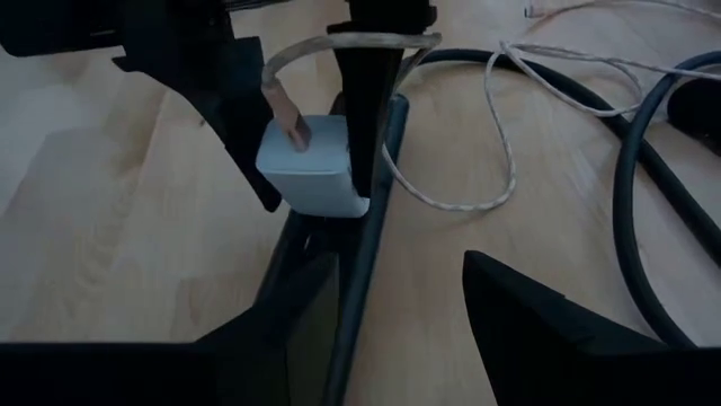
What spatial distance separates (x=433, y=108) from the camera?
10.61 inches

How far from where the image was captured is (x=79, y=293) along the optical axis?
0.649 feet

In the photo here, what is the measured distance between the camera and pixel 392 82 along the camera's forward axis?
127 mm

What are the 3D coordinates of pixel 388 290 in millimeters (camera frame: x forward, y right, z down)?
(190, 12, 44)

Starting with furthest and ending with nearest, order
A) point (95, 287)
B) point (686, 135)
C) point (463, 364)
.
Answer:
point (686, 135), point (95, 287), point (463, 364)

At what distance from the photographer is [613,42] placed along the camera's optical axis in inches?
12.08

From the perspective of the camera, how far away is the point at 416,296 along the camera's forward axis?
7.38 inches

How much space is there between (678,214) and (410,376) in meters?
0.180

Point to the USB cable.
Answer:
(495,124)

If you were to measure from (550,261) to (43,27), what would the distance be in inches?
9.44

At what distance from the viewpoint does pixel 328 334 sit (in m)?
0.089

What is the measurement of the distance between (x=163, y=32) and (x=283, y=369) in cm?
12.1

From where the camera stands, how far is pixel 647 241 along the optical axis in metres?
0.198

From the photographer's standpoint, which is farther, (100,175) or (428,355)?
(100,175)

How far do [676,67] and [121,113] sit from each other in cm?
43.0

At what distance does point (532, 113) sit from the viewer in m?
0.261

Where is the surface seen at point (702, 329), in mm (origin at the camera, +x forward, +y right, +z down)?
(170, 159, 59)

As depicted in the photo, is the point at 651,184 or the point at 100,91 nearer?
the point at 651,184
